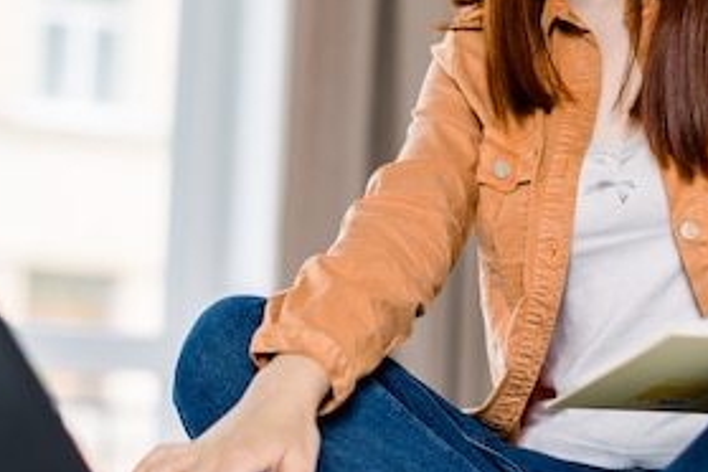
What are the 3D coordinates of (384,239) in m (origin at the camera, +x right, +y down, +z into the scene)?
(0.02, 0.00, 1.53)

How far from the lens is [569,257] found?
1.66 m

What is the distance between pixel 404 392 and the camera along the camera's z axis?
1509 millimetres

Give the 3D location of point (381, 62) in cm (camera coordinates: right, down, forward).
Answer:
(5, -32, 361)

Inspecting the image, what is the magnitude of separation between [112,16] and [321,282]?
8.59 ft

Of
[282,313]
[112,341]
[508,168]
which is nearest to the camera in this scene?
[282,313]

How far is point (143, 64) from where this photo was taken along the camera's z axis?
4.00 meters

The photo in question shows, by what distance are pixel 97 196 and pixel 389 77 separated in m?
0.76

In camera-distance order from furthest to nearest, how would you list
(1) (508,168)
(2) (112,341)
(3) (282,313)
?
(2) (112,341)
(1) (508,168)
(3) (282,313)

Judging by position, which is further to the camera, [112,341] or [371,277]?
[112,341]

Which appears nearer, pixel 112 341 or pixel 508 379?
pixel 508 379

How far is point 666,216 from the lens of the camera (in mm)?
1635

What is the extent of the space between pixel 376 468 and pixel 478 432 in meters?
0.13

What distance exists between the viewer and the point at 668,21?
63.7 inches

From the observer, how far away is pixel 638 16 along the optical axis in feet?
5.55

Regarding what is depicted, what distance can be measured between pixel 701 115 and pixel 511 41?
201 millimetres

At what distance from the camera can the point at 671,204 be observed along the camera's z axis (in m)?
1.61

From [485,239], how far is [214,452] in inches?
19.9

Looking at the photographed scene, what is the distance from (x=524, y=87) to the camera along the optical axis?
5.54ft

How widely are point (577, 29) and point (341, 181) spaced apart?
1.80 m

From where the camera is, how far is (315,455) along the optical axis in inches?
53.4

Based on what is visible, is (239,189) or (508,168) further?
(239,189)

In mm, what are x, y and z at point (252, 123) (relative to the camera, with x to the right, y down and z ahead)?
(-192, -213, 3683)
